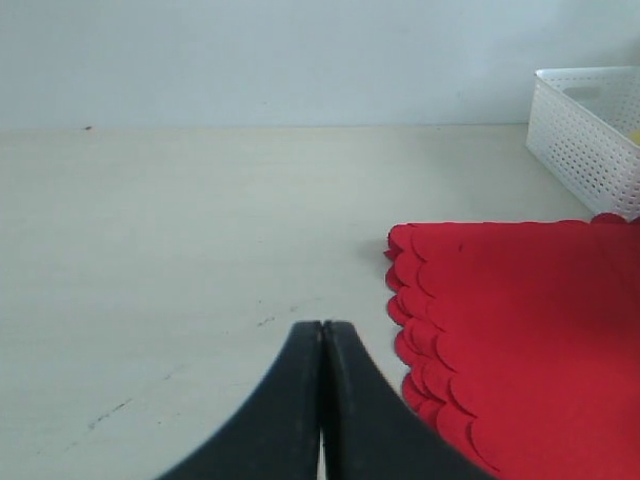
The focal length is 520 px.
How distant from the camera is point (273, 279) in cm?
43.5

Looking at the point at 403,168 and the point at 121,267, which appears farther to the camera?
the point at 403,168

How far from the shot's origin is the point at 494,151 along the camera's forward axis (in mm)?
628

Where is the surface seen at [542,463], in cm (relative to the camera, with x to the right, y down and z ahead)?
(12.8, 12.8, 30.5)

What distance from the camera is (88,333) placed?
0.387 meters

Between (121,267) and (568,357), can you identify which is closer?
(568,357)

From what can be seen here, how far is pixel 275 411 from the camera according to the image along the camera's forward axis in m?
0.080

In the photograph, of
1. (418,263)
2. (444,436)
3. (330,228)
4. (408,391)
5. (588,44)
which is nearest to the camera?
(444,436)

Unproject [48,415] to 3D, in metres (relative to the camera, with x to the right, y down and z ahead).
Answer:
(-0.170, 0.109, 0.333)

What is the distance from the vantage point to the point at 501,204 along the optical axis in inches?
20.94

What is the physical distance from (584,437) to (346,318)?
0.561 ft

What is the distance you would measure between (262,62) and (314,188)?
0.188 meters

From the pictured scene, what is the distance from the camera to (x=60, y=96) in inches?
25.16

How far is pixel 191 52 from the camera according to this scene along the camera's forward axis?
2.015 ft

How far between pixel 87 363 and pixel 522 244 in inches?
14.14

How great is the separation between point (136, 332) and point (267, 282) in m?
0.108

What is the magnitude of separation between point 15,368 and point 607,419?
389 mm

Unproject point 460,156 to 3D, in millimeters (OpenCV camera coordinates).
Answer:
(168, -100, 618)

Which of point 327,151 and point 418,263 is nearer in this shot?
point 418,263

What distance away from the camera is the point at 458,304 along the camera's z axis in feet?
1.335

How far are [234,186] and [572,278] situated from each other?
0.337m

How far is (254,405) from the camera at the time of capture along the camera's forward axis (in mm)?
81

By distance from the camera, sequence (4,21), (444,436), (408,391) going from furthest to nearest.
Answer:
(4,21)
(408,391)
(444,436)
